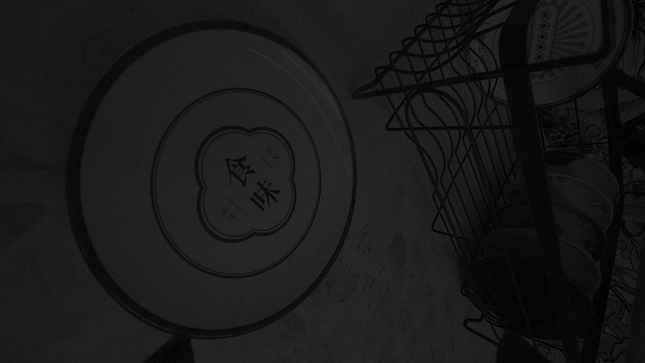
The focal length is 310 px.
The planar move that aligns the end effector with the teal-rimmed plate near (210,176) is 8.2cm to the left and 0.2cm up.
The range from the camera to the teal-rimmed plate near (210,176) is 19.0cm.
